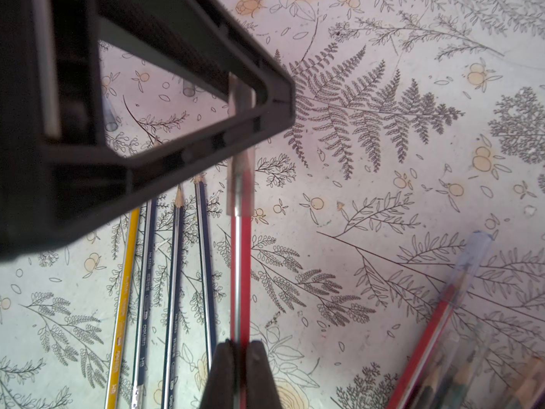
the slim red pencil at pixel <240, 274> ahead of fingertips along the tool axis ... 1.3 centimetres
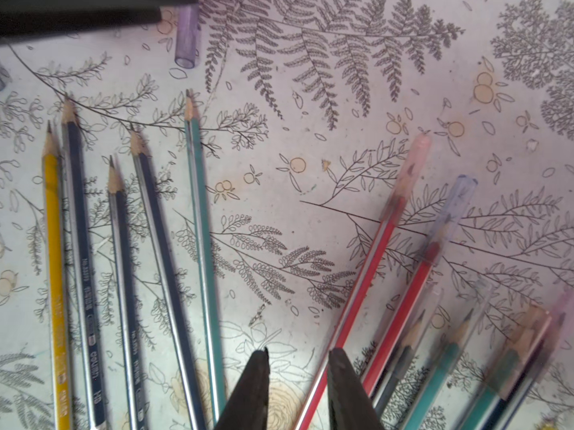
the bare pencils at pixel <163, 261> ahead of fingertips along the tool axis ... 5.4 centimetres
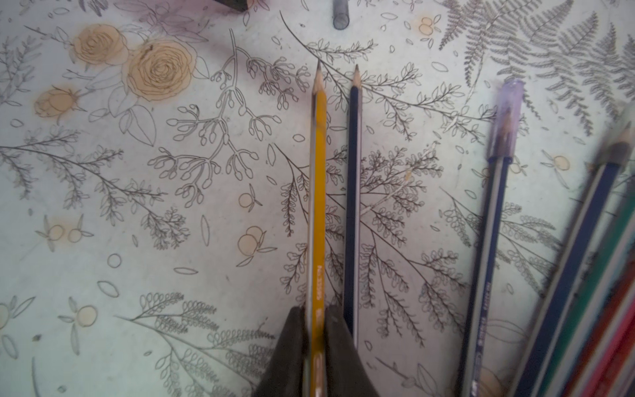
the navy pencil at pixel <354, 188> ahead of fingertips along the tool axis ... 4.0 centimetres
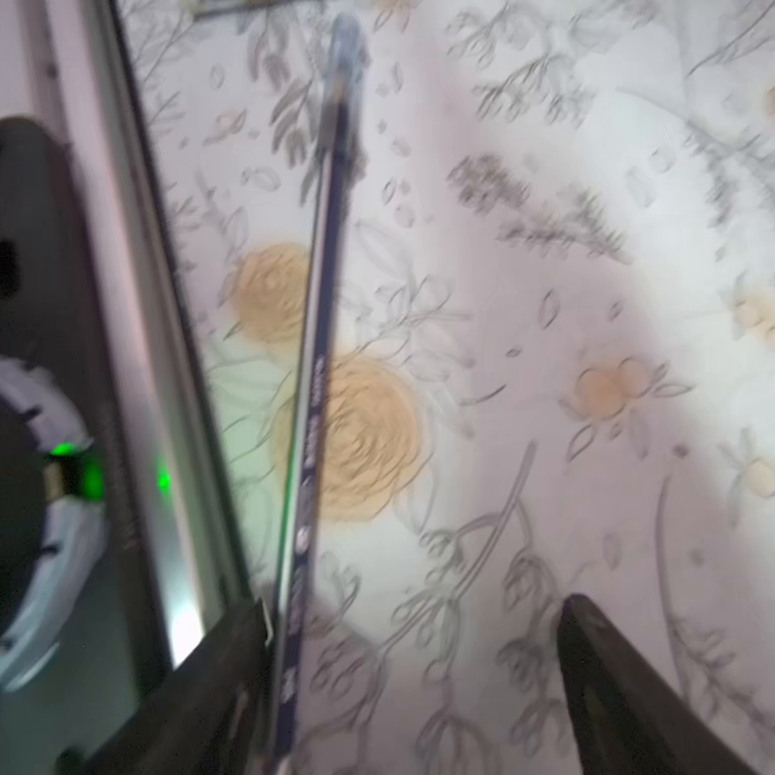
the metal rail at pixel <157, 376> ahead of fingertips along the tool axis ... 3.9 centimetres
